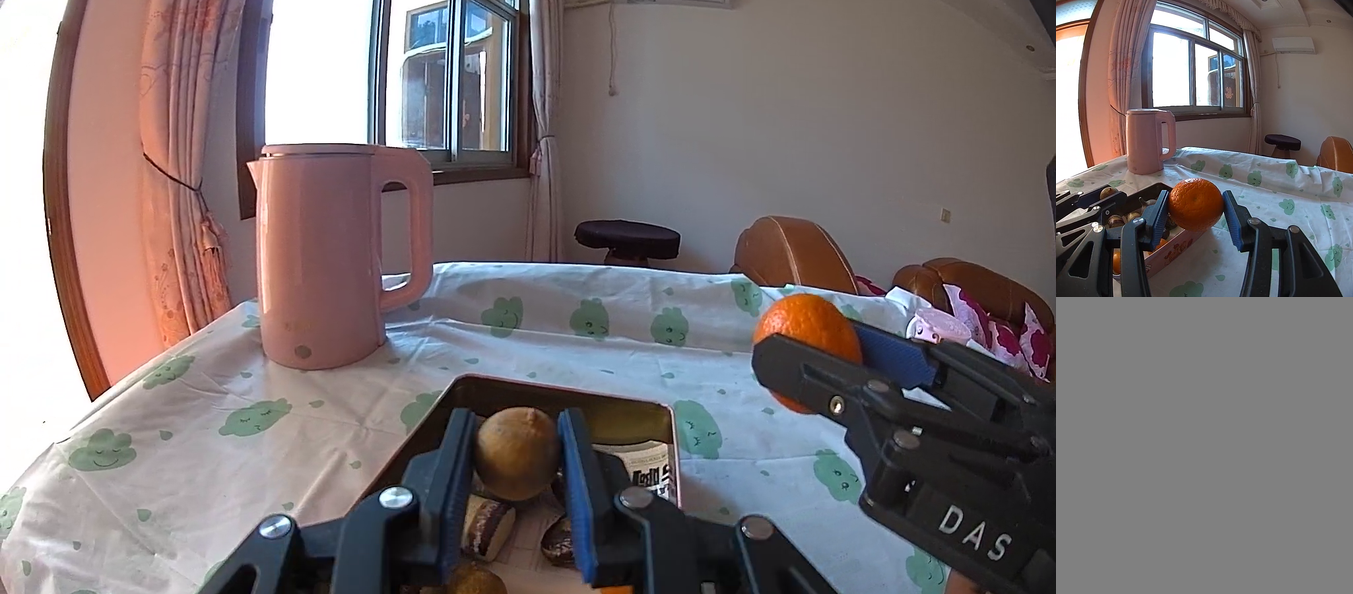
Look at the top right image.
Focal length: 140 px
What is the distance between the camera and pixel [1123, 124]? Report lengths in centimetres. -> Somewhere near 88.1 cm.
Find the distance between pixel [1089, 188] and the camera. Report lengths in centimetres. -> That's 30.5 cm.
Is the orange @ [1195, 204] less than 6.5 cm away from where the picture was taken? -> no
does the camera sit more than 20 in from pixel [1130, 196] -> no
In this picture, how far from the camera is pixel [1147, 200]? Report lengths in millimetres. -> 282 mm, roughly.
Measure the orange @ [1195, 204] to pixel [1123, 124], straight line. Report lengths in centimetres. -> Around 100.0 cm.
